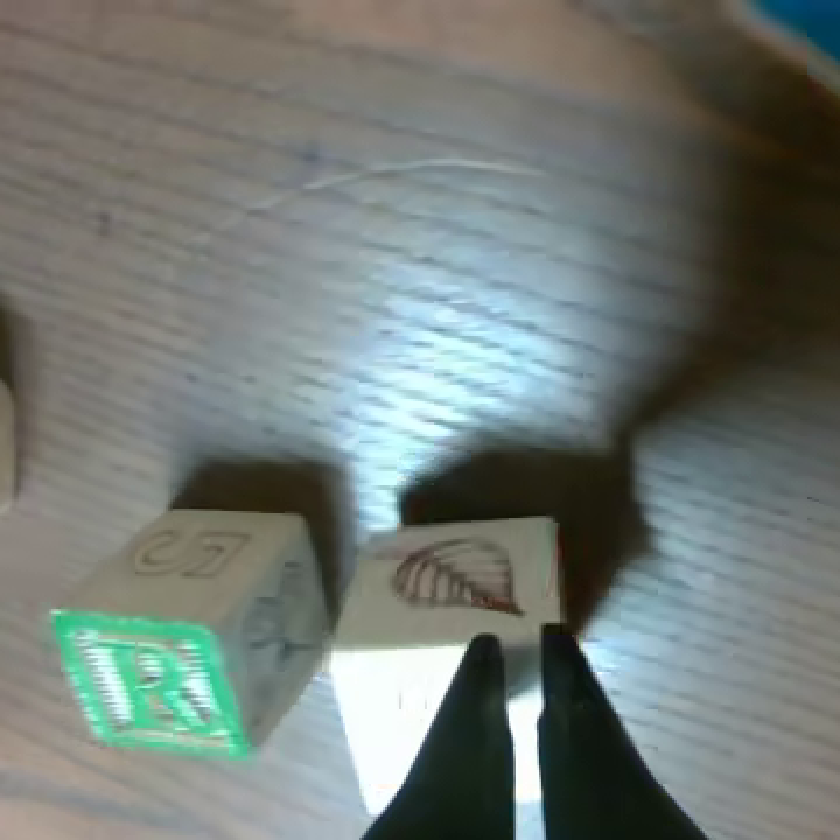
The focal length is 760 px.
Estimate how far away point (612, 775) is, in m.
0.061
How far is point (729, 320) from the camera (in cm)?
10.2
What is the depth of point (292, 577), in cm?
13.0
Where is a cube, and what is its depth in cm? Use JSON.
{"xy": [194, 621], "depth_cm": 11.0}
